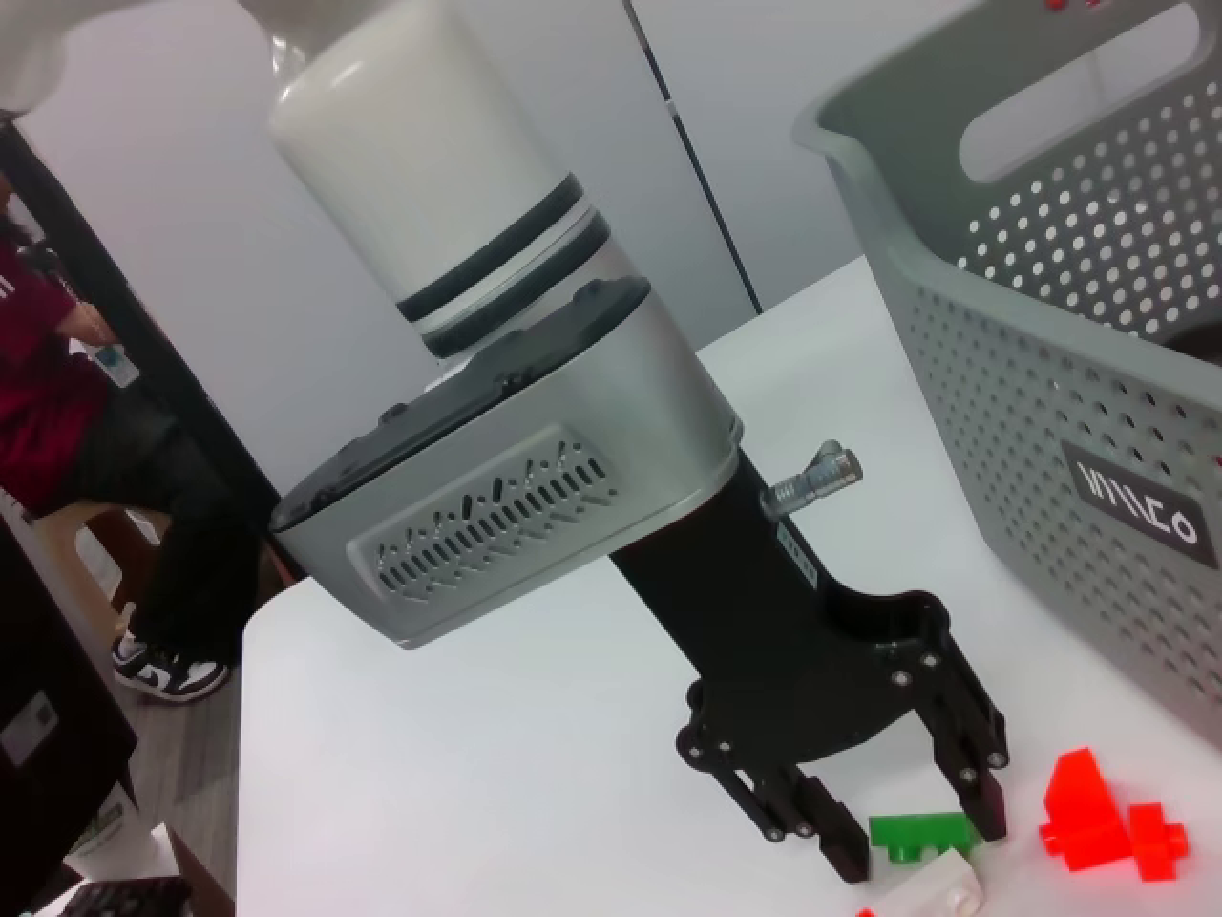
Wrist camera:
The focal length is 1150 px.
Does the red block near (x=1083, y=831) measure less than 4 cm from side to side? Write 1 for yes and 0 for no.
1

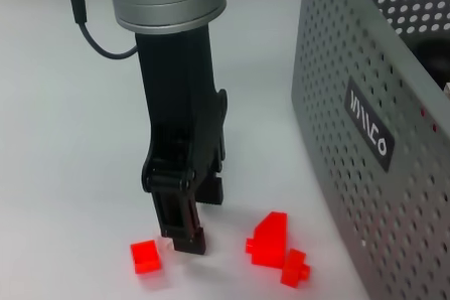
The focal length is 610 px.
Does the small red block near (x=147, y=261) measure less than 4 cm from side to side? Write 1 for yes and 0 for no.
1

